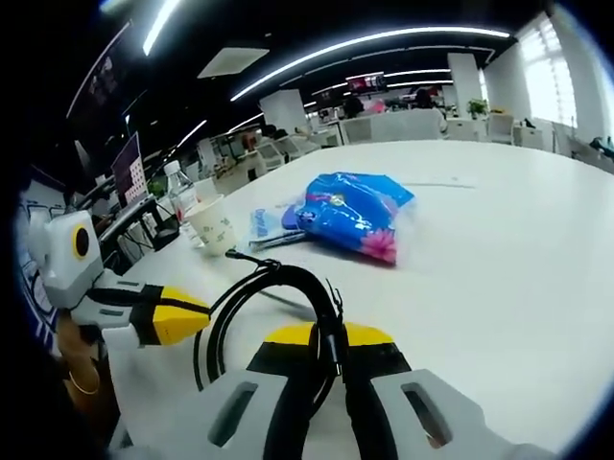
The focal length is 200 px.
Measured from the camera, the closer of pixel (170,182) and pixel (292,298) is pixel (292,298).
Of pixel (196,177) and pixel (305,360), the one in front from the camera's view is pixel (305,360).
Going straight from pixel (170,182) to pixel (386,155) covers 24.3 inches.
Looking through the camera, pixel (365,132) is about 76.2 inches away.
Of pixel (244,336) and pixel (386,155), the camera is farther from pixel (386,155).
